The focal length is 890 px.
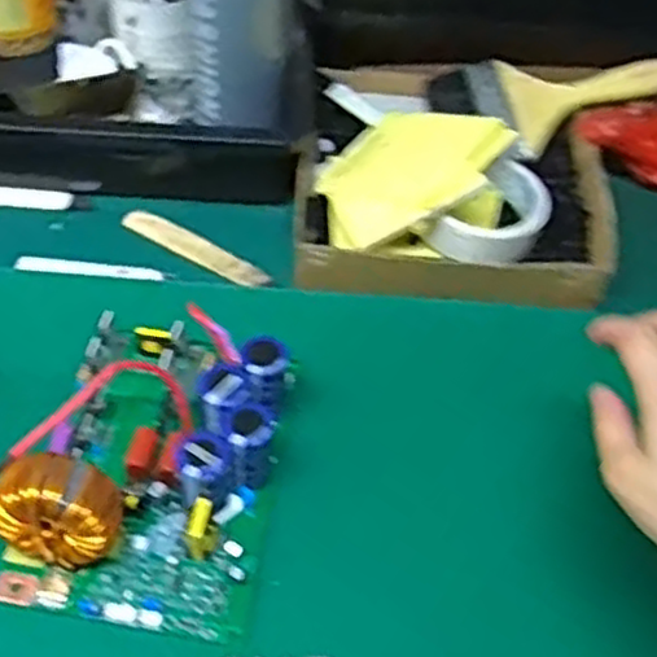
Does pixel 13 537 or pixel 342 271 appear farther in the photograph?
pixel 342 271

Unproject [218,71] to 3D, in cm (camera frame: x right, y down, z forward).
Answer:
(-8.3, -19.1, 66.5)

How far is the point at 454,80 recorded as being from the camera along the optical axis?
75.1 cm

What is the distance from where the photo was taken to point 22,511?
0.441 m

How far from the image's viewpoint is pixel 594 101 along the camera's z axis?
739 mm

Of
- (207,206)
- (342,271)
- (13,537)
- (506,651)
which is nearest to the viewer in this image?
(13,537)

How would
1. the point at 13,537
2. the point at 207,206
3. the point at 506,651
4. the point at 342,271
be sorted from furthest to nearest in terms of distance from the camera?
the point at 207,206, the point at 342,271, the point at 506,651, the point at 13,537

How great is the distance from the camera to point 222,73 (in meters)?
0.666

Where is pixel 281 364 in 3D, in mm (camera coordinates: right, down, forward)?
(-28, 21, 516)

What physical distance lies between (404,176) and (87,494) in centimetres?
32.8

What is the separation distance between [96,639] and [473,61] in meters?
0.554

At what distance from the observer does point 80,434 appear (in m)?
0.524

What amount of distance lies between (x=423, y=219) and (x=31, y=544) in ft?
1.078

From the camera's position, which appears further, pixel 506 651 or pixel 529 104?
pixel 529 104

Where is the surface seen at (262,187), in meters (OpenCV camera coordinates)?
(-0.053, -0.111, 0.698)

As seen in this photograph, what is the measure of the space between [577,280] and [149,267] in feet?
0.982

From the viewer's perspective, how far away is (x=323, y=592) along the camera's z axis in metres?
0.591

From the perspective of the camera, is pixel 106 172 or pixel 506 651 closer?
pixel 506 651

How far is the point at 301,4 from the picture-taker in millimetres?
742

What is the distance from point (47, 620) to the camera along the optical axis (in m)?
0.455

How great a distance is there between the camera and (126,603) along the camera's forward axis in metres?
0.460

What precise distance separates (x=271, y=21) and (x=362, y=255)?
19.3 cm

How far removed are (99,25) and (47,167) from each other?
19.4 cm
